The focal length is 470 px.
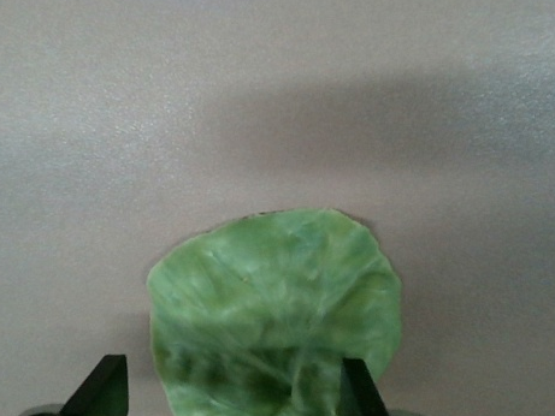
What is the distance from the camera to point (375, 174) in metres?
0.16

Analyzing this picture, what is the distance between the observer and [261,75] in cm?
15.9

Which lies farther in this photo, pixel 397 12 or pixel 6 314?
pixel 6 314

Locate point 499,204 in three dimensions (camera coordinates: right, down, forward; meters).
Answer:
(0.077, -0.001, 0.165)

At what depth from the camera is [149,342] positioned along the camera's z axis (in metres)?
0.18

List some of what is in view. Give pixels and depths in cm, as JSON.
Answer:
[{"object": "leaf", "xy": [271, 328], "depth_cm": 16.8}]

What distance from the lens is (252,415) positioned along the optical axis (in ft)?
0.58

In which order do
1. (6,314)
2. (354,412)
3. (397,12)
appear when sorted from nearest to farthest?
(354,412) < (397,12) < (6,314)

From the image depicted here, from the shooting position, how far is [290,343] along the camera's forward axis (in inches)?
6.64

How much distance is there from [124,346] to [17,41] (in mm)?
118

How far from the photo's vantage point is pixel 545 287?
169mm

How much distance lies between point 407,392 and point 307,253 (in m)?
0.07

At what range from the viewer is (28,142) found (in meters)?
0.17

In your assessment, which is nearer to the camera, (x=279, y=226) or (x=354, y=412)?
(x=354, y=412)

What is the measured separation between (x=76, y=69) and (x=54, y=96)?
13mm

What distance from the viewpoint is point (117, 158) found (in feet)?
0.54

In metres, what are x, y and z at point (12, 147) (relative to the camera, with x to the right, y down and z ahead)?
(-0.096, -0.022, 0.165)
